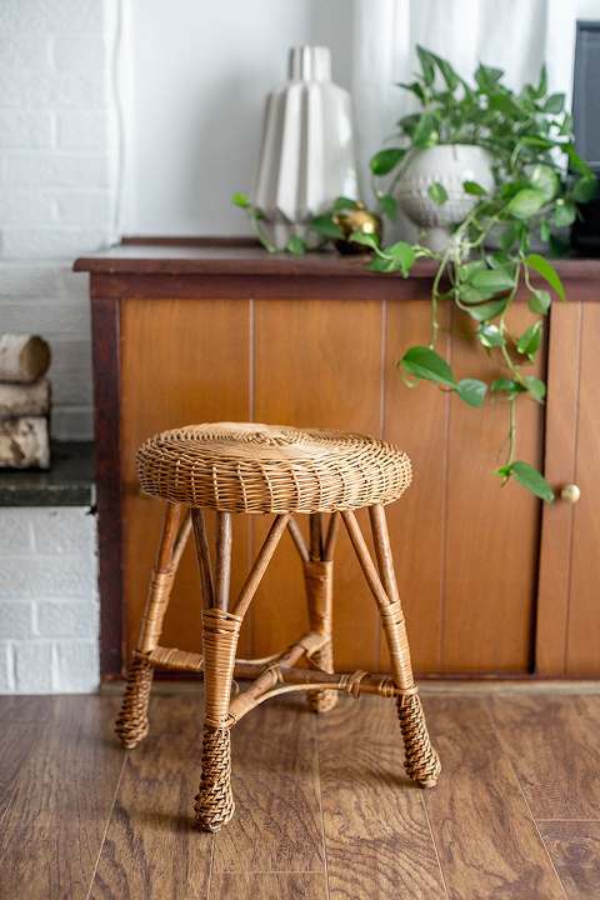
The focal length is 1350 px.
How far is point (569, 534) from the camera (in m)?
1.904
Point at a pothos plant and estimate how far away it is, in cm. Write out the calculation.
Pixel: (499, 213)
Edges: (476, 70), (503, 483)
Size in pixels = √((503 − 476)² + (483 − 70)²) = 414 px
Real size ≈ 57.3 cm
Distance from the camera = focal length × real size / size in pixels = 1350 × 57.3 / 414 = 186.8 cm
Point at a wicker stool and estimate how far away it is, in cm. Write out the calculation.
Pixel: (278, 490)
Edges: (218, 828), (270, 426)
Size in pixels = √((270 − 218)² + (828 − 426)²) = 405 px
Real size ≈ 48.8 cm
Distance from the camera = focal length × real size / size in pixels = 1350 × 48.8 / 405 = 162.7 cm
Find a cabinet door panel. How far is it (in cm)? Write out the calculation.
Pixel: (558, 479)
Edges: (550, 674), (570, 301)
Size in pixels = √((570 − 550)² + (674 − 301)²) = 374 px
Real size ≈ 52.2 cm
Distance from the camera = focal length × real size / size in pixels = 1350 × 52.2 / 374 = 188.4 cm
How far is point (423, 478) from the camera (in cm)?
188.5
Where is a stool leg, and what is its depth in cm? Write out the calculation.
Pixel: (216, 679)
Edges: (216, 829), (219, 514)
Size in pixels = √((219 − 216)² + (829 − 514)²) = 315 px
Real size ≈ 37.9 cm
Distance from the camera = focal length × real size / size in pixels = 1350 × 37.9 / 315 = 162.4 cm
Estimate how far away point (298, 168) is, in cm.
199.7
